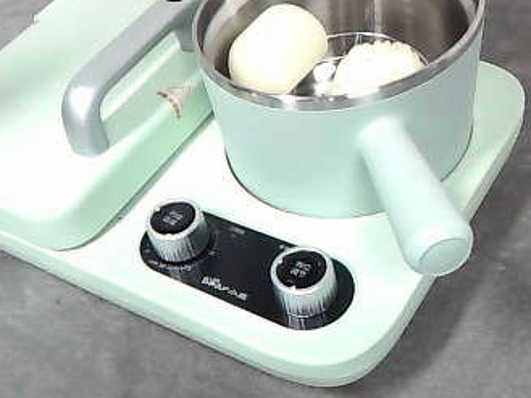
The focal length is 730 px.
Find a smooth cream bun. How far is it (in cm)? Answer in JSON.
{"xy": [278, 49], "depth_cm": 41.8}
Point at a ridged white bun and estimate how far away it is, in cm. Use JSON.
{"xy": [378, 65], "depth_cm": 39.6}
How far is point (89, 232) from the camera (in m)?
0.434
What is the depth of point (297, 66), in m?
0.421
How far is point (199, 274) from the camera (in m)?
0.408
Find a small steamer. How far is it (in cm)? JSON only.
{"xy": [338, 140], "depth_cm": 36.9}
